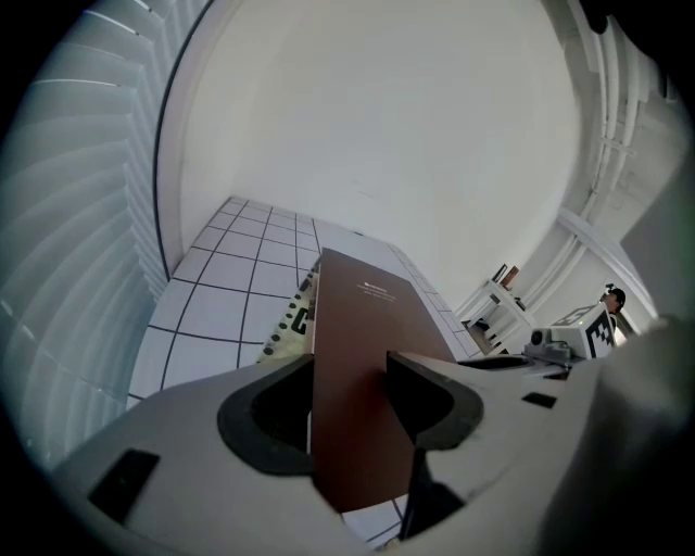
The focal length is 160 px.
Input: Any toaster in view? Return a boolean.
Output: false
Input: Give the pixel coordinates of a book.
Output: 358,327
